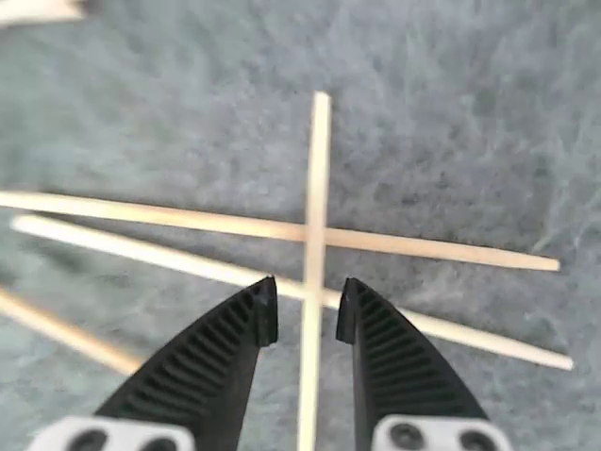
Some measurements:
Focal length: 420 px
please estimate depth for the point at (283, 198)
Answer in millimeters. Reply in plain English. -> The depth is 140 millimeters.
the camera and the point at (537, 332) more than 400 millimeters apart? Return a boolean. -> false
How far off is the point at (254, 274) from whoever took this picture (millimeters)? Reply in plain English. -> About 144 millimeters.
Distance from the point at (283, 198) to the point at (230, 48) (millimeters)? Reply in plain English. -> Just about 48 millimeters.
Find the distance between the point at (398, 264) and the camera. Answer in millimeters. Reply in plain English. -> The depth is 145 millimeters.
Given 90 millimeters, is the point at (380, 240) nearer the camera than that? Return a boolean. -> false
Quick one: depth of the point at (105, 310) (millimeters)? Reply in plain English. -> 147 millimeters from the camera.
